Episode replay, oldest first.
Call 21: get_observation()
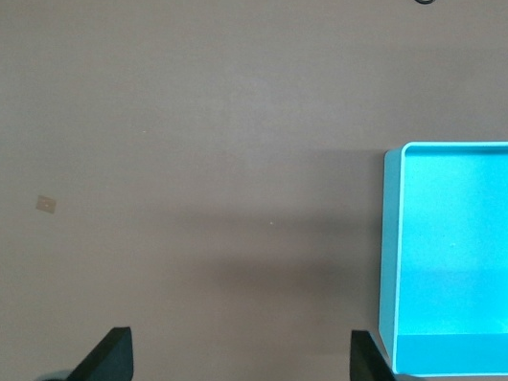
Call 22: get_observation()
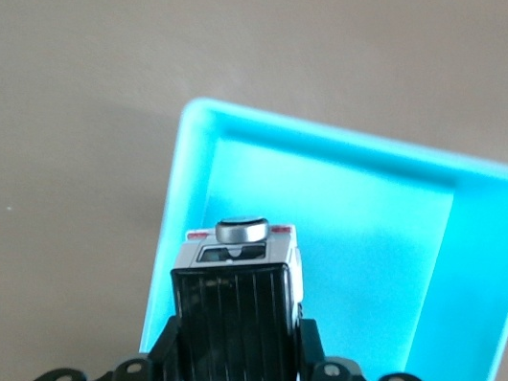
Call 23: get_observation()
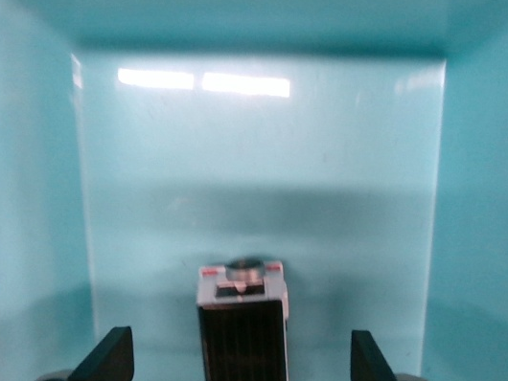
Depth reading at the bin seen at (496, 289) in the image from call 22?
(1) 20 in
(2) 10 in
2
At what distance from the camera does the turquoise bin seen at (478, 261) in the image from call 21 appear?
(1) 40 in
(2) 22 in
2
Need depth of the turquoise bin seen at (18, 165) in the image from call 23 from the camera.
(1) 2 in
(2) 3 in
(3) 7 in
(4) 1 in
3
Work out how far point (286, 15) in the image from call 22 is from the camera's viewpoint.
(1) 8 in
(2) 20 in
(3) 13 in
3
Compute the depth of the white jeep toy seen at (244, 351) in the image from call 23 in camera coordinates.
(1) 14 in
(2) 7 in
2
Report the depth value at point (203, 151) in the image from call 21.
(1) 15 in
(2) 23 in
2
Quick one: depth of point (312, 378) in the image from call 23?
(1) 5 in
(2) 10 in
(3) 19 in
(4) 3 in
2
